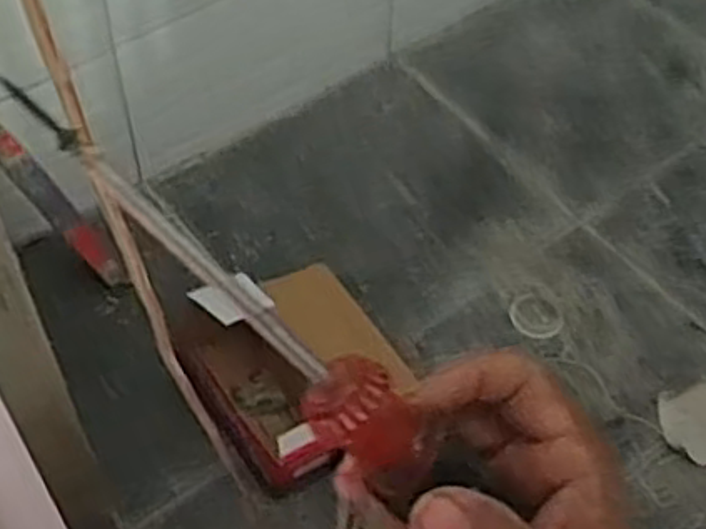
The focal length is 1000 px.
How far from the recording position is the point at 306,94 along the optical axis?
49.98 inches

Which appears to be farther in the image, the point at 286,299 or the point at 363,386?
the point at 286,299

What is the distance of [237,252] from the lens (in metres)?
1.18

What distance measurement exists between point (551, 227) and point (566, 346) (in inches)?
6.61

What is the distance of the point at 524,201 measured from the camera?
1242 mm

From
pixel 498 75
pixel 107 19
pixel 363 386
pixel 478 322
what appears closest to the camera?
pixel 363 386

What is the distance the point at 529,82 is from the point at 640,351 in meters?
0.43

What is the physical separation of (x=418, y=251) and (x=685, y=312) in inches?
12.60

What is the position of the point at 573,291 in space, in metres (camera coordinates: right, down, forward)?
(0.257, 0.031, 1.161)

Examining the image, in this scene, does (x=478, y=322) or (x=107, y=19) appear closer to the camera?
(x=107, y=19)

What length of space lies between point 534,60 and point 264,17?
403 millimetres

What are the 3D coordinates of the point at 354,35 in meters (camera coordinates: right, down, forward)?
(0.002, -0.290, 1.260)

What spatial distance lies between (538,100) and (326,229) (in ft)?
1.28

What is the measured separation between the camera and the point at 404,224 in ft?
3.92

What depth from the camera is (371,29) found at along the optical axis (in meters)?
1.28

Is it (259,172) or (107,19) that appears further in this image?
(259,172)

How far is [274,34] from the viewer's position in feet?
3.93

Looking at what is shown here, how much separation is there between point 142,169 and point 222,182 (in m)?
0.10

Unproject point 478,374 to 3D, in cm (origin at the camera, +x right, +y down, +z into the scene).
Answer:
(4.2, 3.7, 33.8)

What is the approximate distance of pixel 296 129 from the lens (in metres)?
1.26

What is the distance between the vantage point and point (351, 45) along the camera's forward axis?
126.5 centimetres

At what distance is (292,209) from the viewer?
3.901ft

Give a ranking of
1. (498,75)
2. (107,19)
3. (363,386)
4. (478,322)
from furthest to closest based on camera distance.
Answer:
(498,75)
(478,322)
(107,19)
(363,386)
